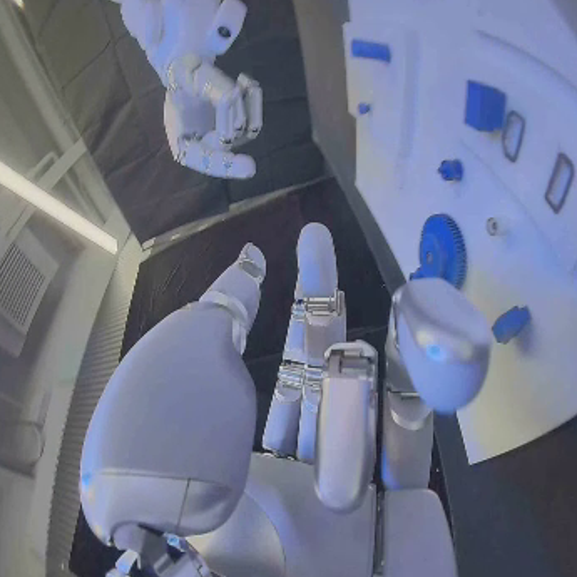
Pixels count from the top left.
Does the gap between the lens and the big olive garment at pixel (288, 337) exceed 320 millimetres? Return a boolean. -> I can't tell, because I don't see any big olive garment.
